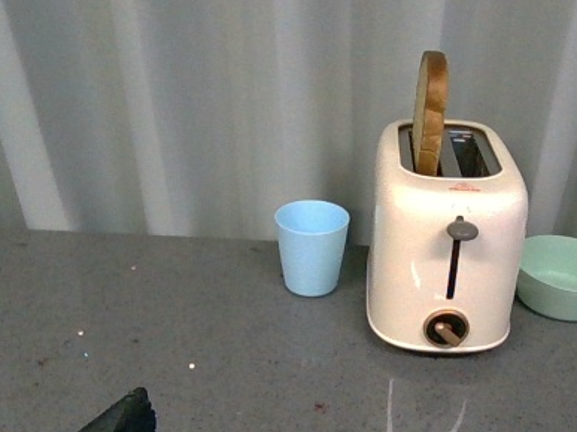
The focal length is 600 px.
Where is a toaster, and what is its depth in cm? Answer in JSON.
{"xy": [449, 233], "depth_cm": 46.6}
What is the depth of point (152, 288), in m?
0.658
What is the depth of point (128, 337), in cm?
58.0
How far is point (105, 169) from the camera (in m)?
0.742
